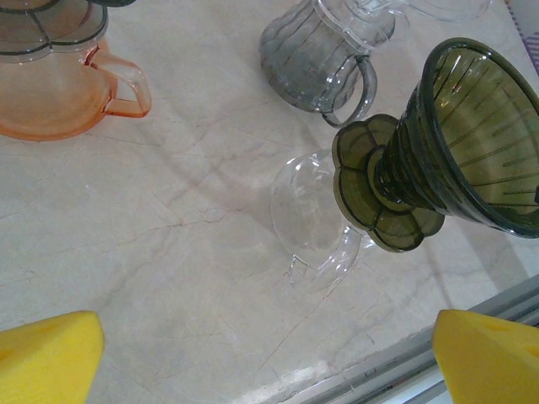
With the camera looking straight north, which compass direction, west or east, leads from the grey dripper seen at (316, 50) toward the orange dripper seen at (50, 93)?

West

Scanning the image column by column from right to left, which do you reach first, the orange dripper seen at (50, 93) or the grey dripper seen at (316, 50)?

The grey dripper

